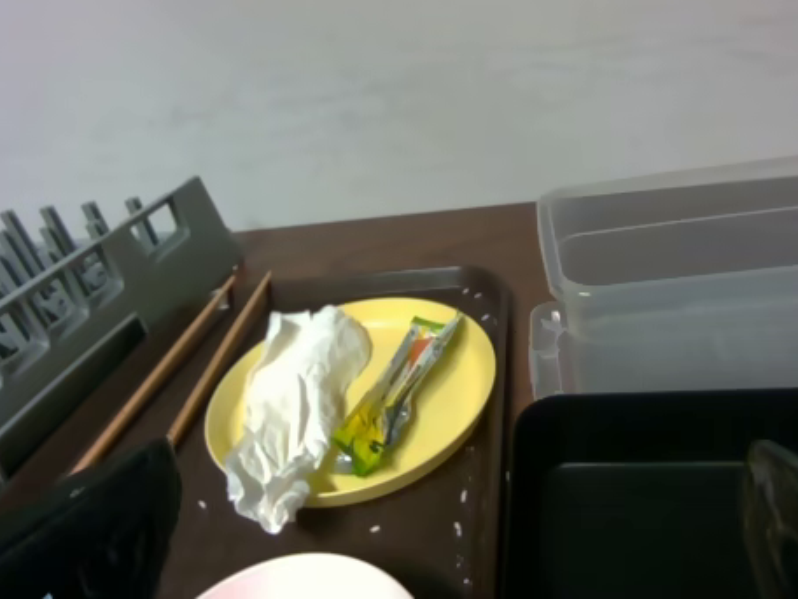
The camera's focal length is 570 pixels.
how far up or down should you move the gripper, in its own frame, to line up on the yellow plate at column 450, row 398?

Move the gripper 14 centimeters down.

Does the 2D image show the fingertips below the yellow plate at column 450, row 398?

Yes.

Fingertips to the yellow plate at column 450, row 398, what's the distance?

The yellow plate at column 450, row 398 is 26 centimeters away.

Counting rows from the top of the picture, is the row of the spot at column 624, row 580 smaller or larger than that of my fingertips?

The row number is larger for the spot at column 624, row 580.

